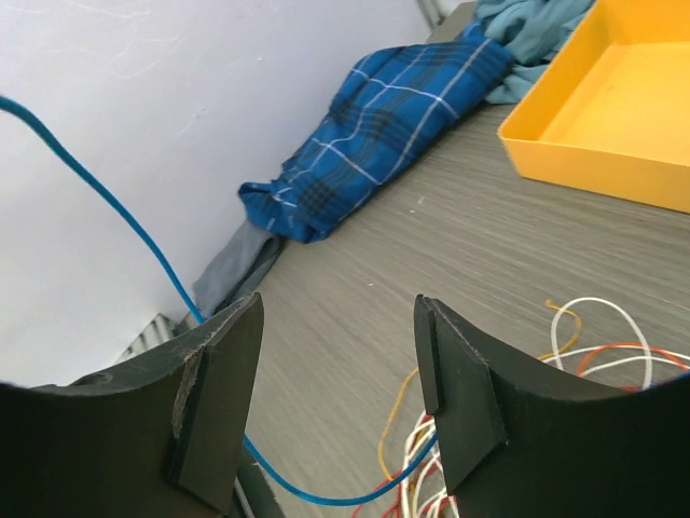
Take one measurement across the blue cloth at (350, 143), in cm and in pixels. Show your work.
Physical size ~ 37.7 cm
Edge pixels: (260, 226), (477, 28)
Apparent size = sqrt((477 - 260)**2 + (226 - 28)**2) = 294 px
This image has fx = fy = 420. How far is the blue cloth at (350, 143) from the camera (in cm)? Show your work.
Distance = focal length * physical size / apparent size = 420 * 37.7 / 294 = 53.9 cm
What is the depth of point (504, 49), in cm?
48.0
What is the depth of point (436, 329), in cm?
12.5
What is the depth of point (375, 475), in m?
0.348
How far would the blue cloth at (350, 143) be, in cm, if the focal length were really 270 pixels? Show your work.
Distance = focal length * physical size / apparent size = 270 * 37.7 / 294 = 34.6 cm
